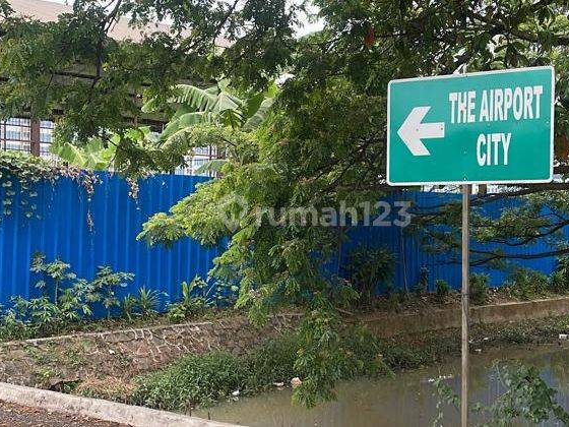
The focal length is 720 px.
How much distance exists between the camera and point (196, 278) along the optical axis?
1014 cm

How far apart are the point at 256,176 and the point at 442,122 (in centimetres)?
287

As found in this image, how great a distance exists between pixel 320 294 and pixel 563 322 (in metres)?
9.39

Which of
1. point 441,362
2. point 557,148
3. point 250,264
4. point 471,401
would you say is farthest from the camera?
point 441,362

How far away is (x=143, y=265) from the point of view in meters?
9.76

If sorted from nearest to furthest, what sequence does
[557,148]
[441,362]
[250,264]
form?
[557,148] → [250,264] → [441,362]

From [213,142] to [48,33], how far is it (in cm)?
338

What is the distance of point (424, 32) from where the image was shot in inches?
291

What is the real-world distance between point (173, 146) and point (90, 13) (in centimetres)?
215

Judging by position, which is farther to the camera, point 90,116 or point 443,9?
point 443,9

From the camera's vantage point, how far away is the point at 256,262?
256 inches

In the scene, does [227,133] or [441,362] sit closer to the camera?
[227,133]

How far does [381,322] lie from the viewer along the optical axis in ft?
36.4

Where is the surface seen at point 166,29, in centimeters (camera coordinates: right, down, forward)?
(-116, -180, 710)

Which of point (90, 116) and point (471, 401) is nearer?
point (90, 116)

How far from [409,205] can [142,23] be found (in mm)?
5422

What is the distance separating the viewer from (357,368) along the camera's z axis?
6.15 metres

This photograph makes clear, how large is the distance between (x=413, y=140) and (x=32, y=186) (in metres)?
6.23

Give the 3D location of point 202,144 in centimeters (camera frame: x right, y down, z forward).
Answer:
(-98, -83, 872)

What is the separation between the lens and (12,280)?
861 centimetres

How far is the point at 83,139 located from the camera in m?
5.65

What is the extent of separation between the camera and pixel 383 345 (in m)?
10.2

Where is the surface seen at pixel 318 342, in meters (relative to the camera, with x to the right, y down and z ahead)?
(0.28, 1.06, 5.96)
